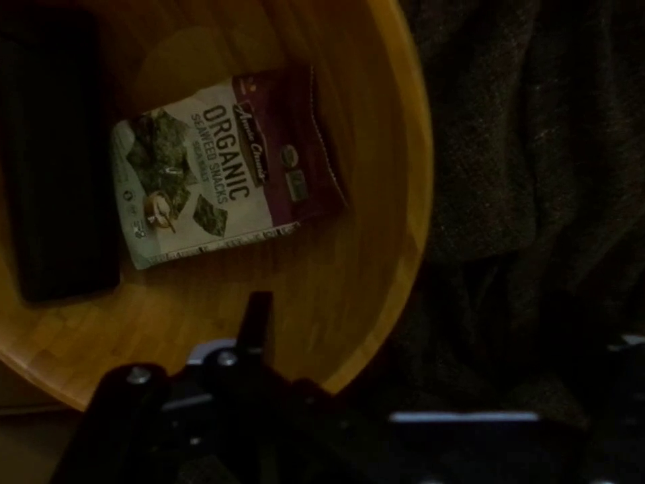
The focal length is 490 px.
[request] Could you estimate how far the seaweed packet at pixel [226, 171] is from the camera?
A. 11.0 inches
B. 21.6 inches
[reply] A.
[request] Can you see whether the spot at [97, 376] or the spot at [453, 212] is farther from the camera?
A. the spot at [453, 212]
B. the spot at [97, 376]
[reply] A.
[request] What is the Euclidean distance between the black case at pixel [49, 161] and the seaweed packet at pixel [226, 171]?
A. 5.5 inches
B. 2.4 inches
C. 3.6 inches
[reply] C.
[request] From the spot at [12, 328], how far is the spot at [260, 49]?
A. 13.0 inches
B. 5.0 inches
C. 8.0 inches
[reply] C.
[request] How far apart, point to point, are the spot at [97, 376] and the spot at [420, 350]?
A. 1.3 inches
B. 2.5 inches
C. 8.6 inches
D. 4.6 inches
[reply] C.
[request] Find the distance between the black case at pixel [49, 161] and the camera.
A. 10.2 inches
B. 20.1 inches
C. 39.6 inches
D. 78.2 inches
[reply] A.
[request] From this vantage point, how far off is the spot at [533, 415]?
A. 2.0 inches
B. 3.9 inches
C. 1.0 inches
[reply] B.
